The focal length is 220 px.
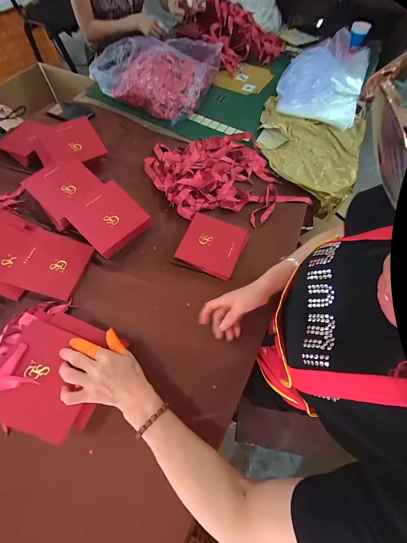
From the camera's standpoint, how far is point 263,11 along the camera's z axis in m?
1.011

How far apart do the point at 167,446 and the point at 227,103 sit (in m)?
1.070

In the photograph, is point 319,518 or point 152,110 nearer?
point 319,518

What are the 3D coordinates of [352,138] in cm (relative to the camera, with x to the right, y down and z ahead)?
(49.9, -44.4, 72.7)

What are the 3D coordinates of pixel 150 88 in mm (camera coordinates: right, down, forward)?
(-176, -608, 720)

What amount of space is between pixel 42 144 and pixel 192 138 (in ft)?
1.471

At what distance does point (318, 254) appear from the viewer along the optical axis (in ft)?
0.971

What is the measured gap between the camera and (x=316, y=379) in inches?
9.28

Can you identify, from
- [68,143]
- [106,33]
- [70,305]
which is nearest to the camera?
[70,305]

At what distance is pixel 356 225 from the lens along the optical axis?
13.39 inches

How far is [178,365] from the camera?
0.452 metres

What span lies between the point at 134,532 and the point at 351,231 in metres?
0.768

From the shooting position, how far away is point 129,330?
46.0cm

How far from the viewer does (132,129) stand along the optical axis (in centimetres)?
75.4

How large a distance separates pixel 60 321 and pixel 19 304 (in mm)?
194

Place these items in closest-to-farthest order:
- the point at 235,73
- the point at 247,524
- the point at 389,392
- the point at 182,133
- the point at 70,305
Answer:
the point at 389,392, the point at 247,524, the point at 70,305, the point at 182,133, the point at 235,73

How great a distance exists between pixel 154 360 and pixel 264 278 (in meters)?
0.277

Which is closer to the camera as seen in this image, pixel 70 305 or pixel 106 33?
pixel 70 305

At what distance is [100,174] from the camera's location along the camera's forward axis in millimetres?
653

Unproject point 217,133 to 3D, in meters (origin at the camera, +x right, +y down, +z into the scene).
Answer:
(0.050, -0.483, 0.761)

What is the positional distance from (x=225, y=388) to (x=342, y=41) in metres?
1.226

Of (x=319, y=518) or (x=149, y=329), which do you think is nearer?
(x=319, y=518)

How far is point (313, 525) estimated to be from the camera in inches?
7.62
